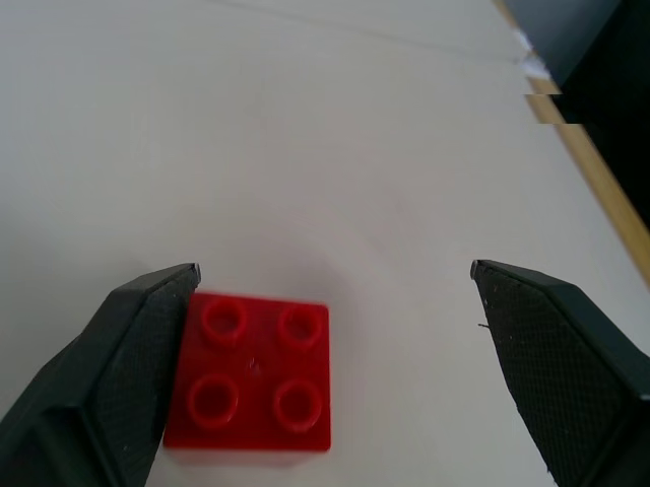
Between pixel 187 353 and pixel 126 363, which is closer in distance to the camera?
pixel 126 363

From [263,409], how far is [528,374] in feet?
0.175

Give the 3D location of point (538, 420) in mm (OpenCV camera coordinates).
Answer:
(41, 33, 73)

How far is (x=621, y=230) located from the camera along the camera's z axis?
0.226m

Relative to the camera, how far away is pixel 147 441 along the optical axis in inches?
2.77

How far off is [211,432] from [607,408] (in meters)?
0.069

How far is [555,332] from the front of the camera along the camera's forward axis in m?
0.069

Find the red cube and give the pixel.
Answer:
(255,372)

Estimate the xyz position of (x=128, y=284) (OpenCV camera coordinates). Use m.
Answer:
(-0.037, 0.008, 0.077)

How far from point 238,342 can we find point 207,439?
20 millimetres

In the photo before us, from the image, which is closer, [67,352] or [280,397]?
[67,352]

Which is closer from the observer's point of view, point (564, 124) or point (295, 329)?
point (295, 329)

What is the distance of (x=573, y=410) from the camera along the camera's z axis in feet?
0.211

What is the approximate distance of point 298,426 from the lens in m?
0.080

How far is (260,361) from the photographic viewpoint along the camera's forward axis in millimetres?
88

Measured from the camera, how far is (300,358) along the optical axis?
91 millimetres

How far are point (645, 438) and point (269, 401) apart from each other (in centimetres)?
6.3

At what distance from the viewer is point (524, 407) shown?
0.077m
